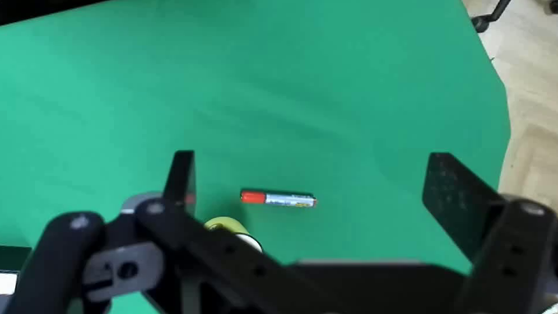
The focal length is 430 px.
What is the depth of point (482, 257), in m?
0.09
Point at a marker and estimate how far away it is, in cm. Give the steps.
Position in the image: (252, 197)
Endpoints: (240, 196), (316, 202)
Apparent size = sqrt((316 - 240)^2 + (202 - 196)^2) = 76 px
Real size: about 13.0 cm
Distance from the camera = focal length * real size / apparent size = 430 * 13.0 / 76 = 73.6 cm
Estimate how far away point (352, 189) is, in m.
0.74
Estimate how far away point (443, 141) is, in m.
0.78
